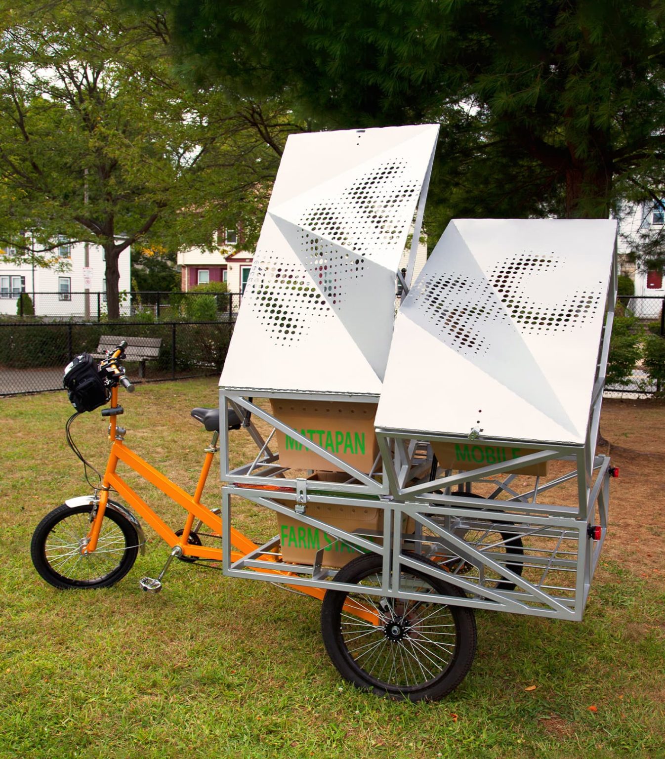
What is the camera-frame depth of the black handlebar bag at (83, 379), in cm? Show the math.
Opposite edges: (73, 358), (94, 409)
Real size parallel to the image plane: about 30.0 cm
Apparent size = sqrt((94 - 73)^2 + (409 - 358)^2) = 55 px
Focal length: about 730 px
Distance from the camera = focal length * real size / apparent size = 730 * 30.0 / 55 = 398.2 cm
